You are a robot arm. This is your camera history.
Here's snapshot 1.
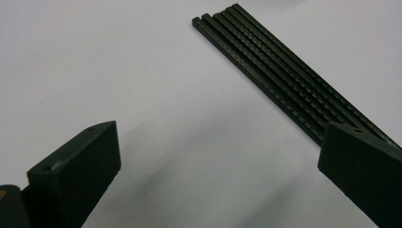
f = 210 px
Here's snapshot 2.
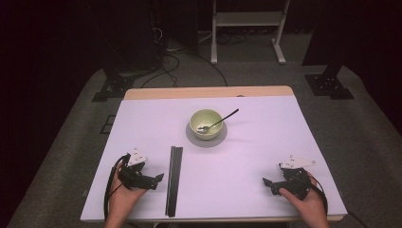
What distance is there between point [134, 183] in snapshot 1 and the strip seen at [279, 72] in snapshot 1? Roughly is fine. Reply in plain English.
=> approx 115 mm
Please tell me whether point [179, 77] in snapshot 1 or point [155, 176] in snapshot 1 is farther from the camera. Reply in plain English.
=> Point [179, 77] in snapshot 1, it's more distant.
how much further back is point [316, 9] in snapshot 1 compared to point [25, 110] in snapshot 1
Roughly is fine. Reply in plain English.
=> Something like 46 mm.
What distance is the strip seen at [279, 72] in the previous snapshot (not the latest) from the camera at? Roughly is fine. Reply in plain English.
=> Estimated at 140 mm.
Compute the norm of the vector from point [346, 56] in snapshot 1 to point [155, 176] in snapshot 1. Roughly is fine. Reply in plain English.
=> Roughly 160 mm.
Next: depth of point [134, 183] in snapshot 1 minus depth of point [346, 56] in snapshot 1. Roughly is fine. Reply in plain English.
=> -42 mm.
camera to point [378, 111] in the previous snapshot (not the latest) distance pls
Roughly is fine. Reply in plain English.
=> The camera is 131 mm from point [378, 111] in the previous snapshot (not the latest).
